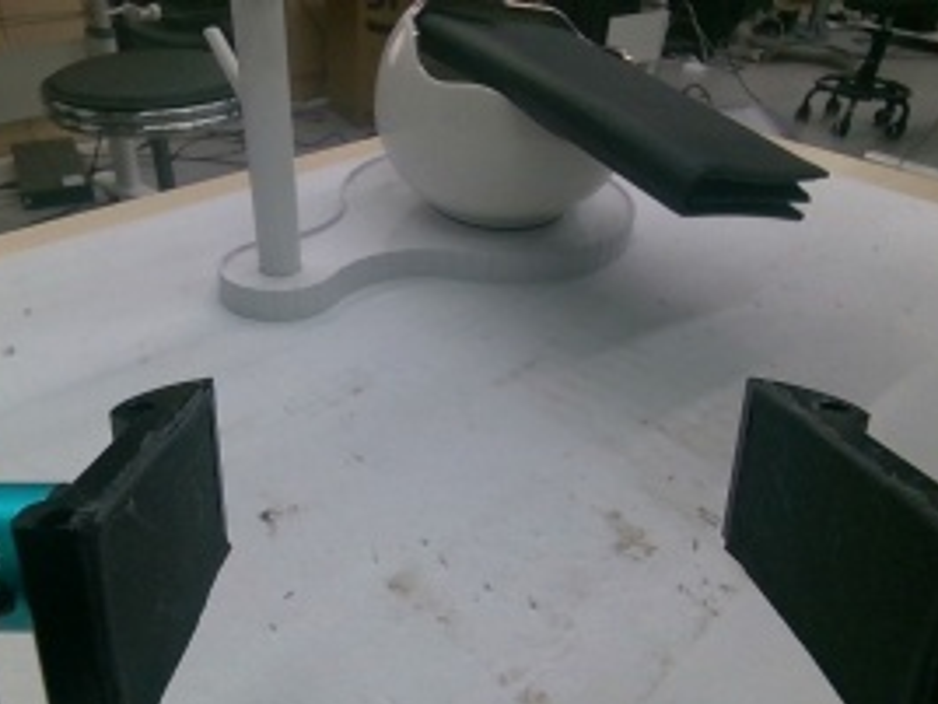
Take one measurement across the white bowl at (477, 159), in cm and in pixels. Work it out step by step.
True span ≈ 11.2 cm
Opposite edges: (378, 76), (557, 216)
Span in the image = √((557 − 378)² + (216 − 76)²) = 227 px
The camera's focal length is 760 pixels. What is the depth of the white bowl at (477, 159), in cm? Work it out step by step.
Depth = focal length × true span / span in the image = 760 × 11.2 / 227 = 37.5 cm
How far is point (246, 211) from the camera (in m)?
0.445
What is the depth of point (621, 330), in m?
0.348
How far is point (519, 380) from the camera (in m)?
0.315
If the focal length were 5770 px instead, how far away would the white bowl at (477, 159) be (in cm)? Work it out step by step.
Depth = focal length × true span / span in the image = 5770 × 11.2 / 227 = 284.7 cm
